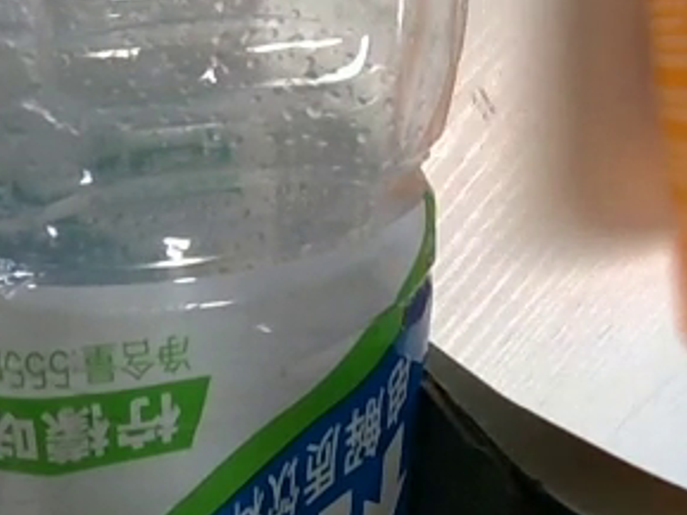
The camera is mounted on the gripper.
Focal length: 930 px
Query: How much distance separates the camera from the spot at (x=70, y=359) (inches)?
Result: It's roughly 3.3 inches from the lens.
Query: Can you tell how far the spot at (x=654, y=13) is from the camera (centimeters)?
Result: That's 16.5 centimeters.
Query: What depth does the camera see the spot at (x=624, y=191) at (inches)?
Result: 7.5 inches from the camera.
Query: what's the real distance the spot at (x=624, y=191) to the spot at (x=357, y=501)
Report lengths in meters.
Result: I get 0.107 meters.
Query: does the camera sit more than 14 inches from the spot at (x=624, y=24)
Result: No.
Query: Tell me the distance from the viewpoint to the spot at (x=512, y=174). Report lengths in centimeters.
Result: Close to 17.7 centimeters.
